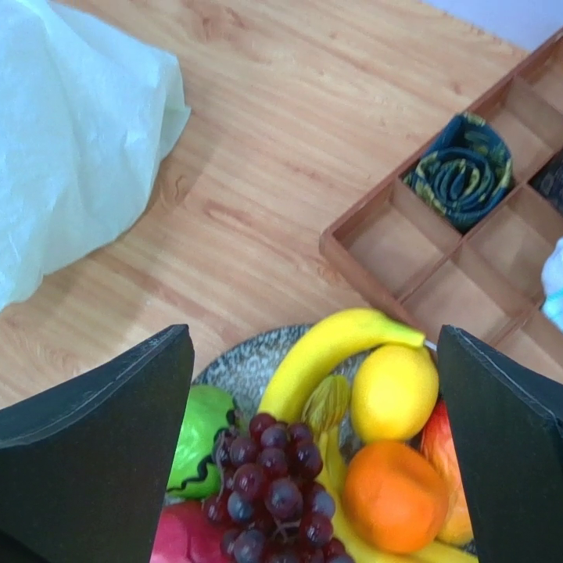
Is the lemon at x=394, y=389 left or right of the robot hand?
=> right
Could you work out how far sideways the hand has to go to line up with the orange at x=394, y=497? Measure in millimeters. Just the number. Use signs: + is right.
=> +53
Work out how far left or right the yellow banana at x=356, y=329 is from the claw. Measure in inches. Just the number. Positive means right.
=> +1.3
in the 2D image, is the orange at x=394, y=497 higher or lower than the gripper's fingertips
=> lower
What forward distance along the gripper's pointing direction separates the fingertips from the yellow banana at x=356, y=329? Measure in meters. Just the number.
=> 0.151
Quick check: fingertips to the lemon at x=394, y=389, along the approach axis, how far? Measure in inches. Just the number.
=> 3.8
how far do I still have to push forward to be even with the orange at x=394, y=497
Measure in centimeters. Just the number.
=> 2.0
